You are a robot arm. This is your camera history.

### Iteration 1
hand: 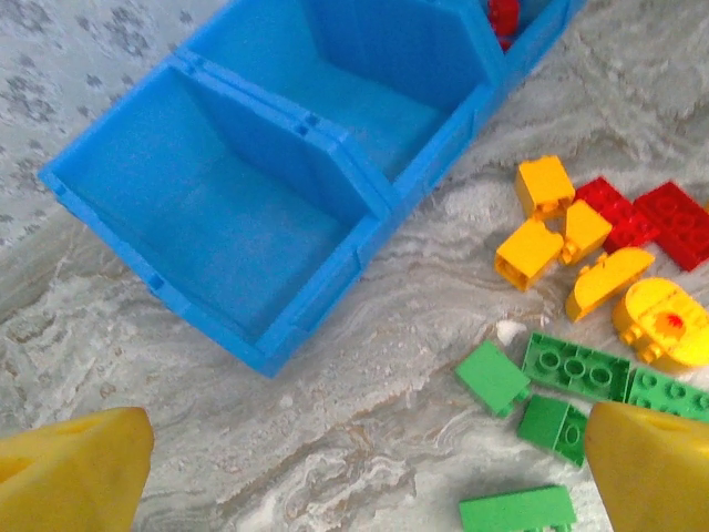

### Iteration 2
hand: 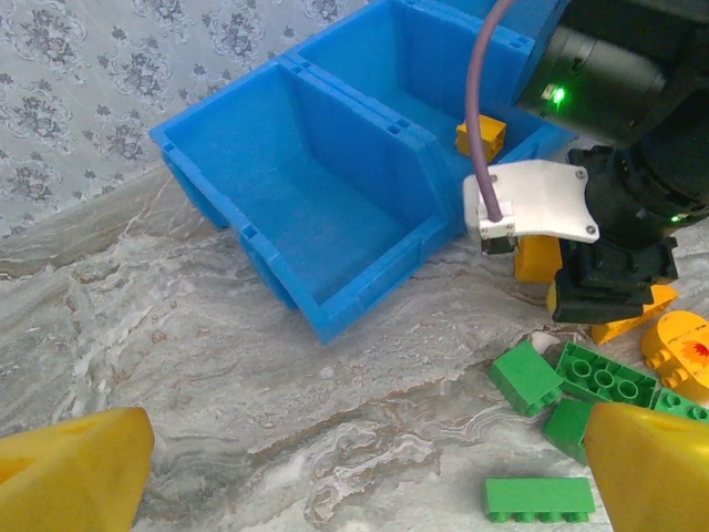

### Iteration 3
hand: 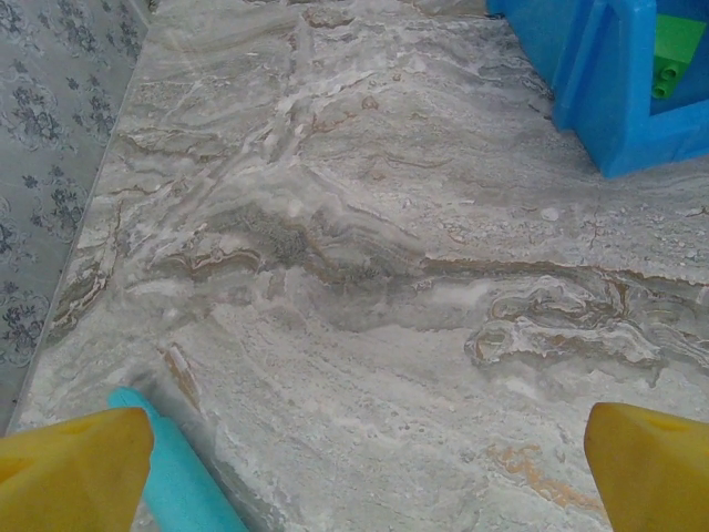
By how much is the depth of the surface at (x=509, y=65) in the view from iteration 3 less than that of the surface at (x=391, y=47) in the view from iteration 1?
5.9 centimetres.
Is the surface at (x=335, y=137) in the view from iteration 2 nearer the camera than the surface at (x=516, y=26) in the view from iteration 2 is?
Yes.
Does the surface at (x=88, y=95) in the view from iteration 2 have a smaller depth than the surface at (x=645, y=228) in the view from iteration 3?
No.
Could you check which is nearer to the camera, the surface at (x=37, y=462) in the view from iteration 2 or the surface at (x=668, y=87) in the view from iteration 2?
The surface at (x=37, y=462) in the view from iteration 2.
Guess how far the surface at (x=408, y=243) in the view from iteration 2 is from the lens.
35.4 centimetres.
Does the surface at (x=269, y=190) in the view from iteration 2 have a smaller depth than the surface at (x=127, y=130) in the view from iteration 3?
No.
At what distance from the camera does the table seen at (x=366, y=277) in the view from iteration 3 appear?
28.8 centimetres.
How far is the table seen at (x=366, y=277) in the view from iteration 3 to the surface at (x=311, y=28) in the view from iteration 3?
26.4 centimetres.
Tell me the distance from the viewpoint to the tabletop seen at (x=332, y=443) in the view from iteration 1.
31.9 centimetres.
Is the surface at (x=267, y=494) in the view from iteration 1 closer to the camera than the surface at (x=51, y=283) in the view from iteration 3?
Yes.
